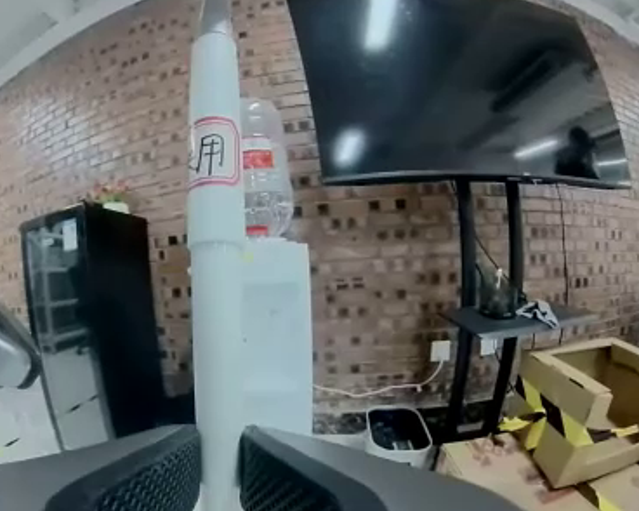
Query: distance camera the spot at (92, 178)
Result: 111.1 cm
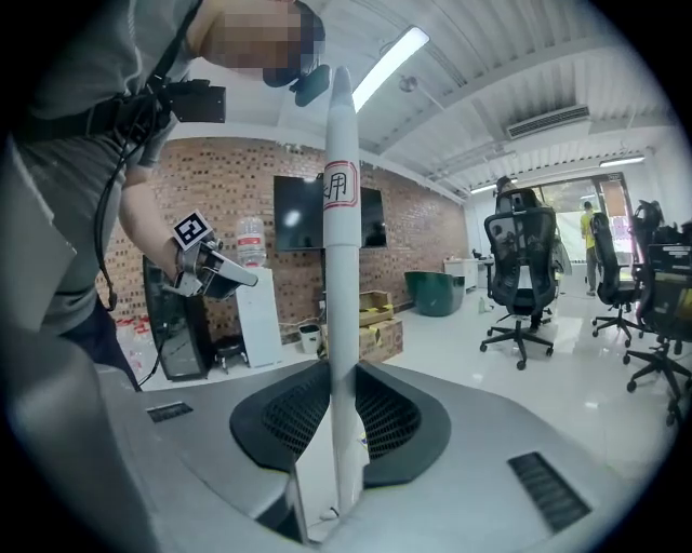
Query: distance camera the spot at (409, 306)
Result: 314.0 cm
